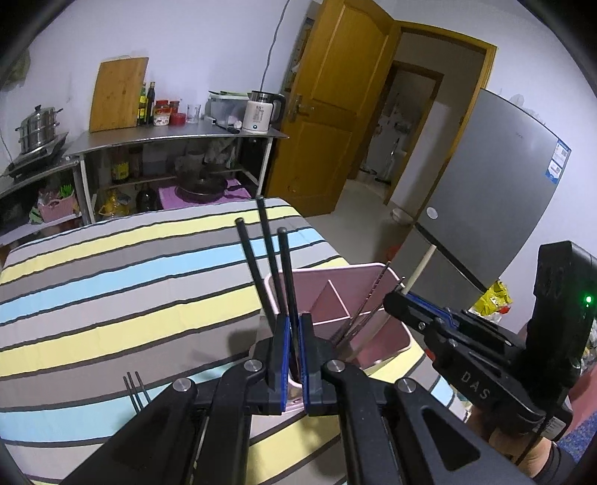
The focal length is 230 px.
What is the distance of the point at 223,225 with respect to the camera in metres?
0.453

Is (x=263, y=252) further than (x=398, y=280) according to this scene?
Yes

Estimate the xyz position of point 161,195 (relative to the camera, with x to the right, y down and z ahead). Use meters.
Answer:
(-0.784, -0.381, 1.136)

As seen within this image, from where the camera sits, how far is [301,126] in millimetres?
1287

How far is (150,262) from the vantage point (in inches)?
12.95

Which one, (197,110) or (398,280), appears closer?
(398,280)

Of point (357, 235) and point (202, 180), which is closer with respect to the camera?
point (202, 180)

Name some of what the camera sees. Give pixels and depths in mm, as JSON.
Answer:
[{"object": "fork", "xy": [134, 388], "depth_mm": 187}]

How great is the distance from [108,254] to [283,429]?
0.391 metres

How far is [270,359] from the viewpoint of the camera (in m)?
0.083

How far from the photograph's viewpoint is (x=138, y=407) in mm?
172

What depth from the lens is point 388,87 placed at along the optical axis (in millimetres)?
2348

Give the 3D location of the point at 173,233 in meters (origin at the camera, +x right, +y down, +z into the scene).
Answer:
(-0.235, -0.052, 0.395)

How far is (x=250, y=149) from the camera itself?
1.408 metres

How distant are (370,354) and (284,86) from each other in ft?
5.812

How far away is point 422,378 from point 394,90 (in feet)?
12.304

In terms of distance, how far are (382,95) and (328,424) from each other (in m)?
3.572

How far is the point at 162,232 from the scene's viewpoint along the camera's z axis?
0.387m
